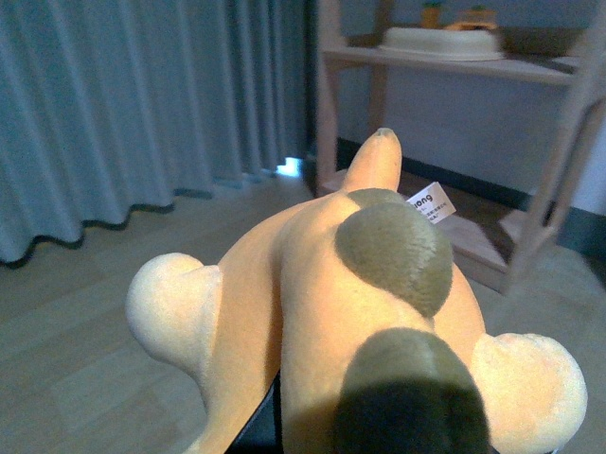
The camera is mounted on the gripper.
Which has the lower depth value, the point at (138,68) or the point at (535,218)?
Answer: point at (535,218)
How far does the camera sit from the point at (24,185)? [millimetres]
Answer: 975
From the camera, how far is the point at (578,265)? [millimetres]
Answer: 913
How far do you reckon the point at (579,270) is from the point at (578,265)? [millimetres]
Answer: 23
